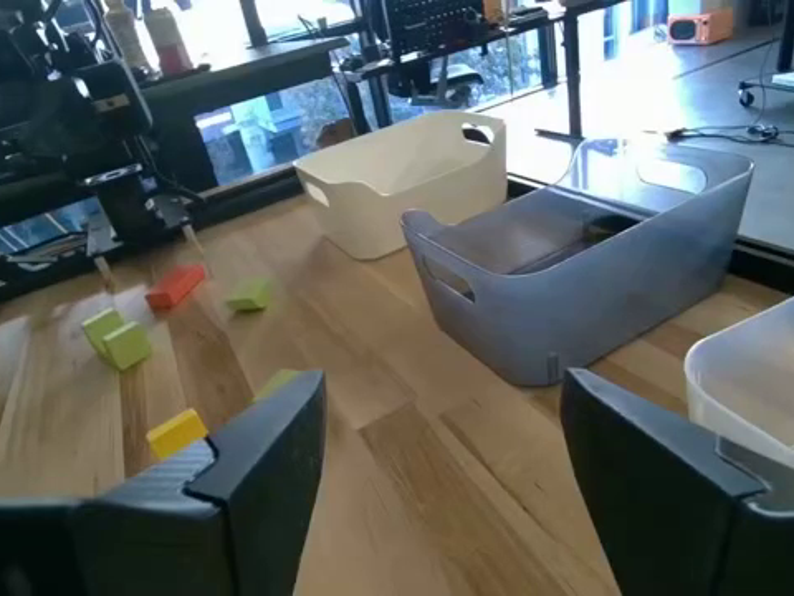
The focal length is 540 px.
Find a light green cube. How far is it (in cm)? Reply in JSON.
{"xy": [250, 297], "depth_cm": 46.4}
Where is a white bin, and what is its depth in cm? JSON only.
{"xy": [412, 166], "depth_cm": 63.7}
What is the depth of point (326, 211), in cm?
52.1
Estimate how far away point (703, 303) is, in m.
0.353
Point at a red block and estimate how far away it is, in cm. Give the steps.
Location: (184, 278)
Endpoints: (153, 307), (198, 265)
Apparent size = √((198 - 153)² + (307 - 265)²) = 62 px
True size ≈ 6.3 cm
Distance from the camera = focal length × true size / apparent size = 540 × 6.3 / 62 = 54.9 cm
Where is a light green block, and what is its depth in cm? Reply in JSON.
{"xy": [129, 350], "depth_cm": 43.4}
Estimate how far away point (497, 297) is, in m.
0.289
